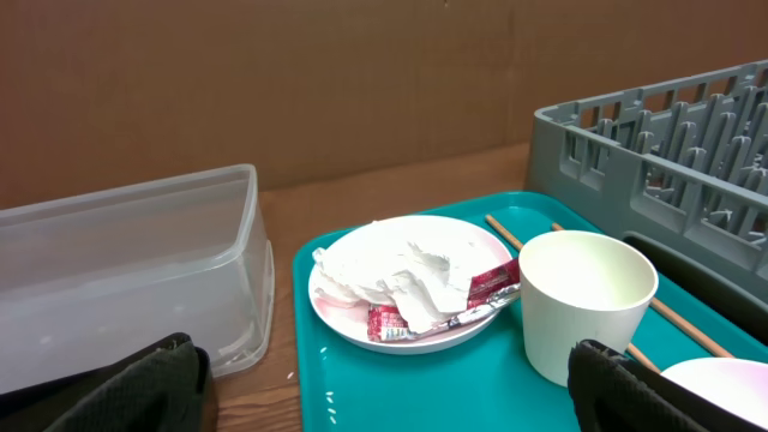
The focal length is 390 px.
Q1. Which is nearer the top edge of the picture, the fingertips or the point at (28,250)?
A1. The point at (28,250).

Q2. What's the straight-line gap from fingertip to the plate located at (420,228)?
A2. 342 millimeters.

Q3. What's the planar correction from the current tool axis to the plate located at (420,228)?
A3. Right: 39 millimeters / down: 130 millimeters.

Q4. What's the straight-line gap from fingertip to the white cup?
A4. 225 millimeters.

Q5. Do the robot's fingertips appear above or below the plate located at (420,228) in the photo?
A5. Below.

